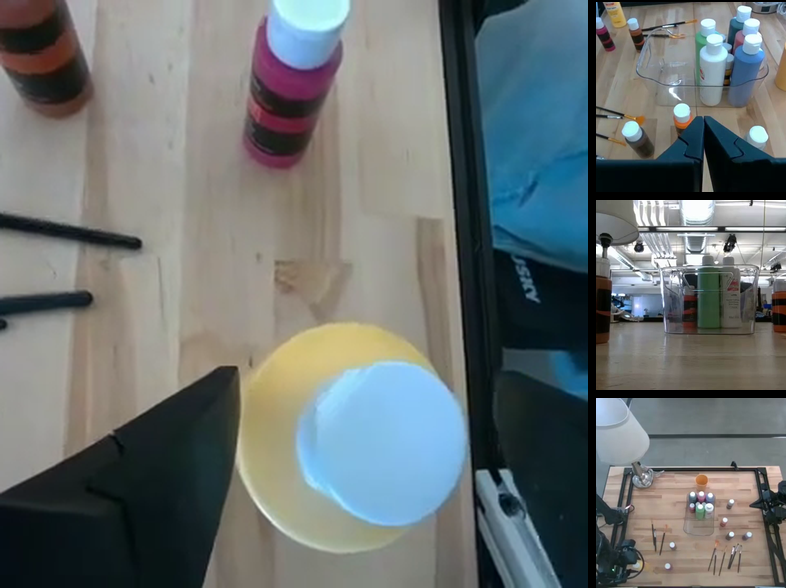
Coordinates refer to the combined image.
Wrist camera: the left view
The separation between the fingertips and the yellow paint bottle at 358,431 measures 2.6 cm.
